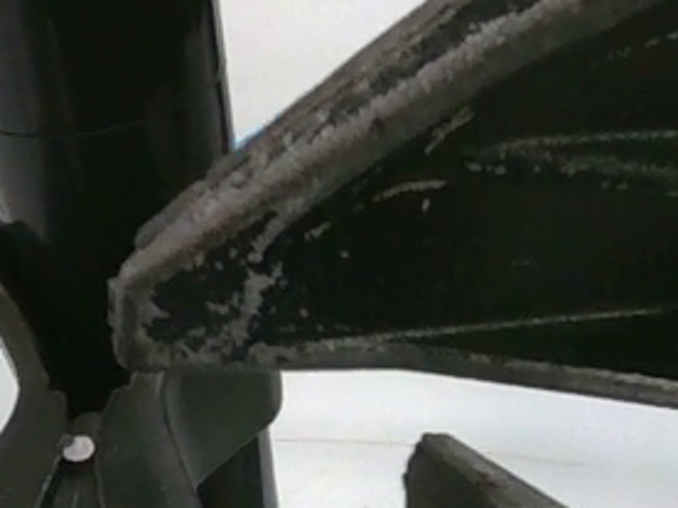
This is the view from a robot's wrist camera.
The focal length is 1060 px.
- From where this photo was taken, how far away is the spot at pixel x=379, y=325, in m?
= 0.100
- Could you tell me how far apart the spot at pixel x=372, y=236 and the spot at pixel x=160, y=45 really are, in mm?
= 50
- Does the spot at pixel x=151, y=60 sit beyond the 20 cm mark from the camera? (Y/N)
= N
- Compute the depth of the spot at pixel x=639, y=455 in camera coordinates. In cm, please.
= 44.4
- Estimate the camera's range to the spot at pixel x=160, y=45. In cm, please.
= 13.0
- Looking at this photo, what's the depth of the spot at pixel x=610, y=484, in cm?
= 43.8
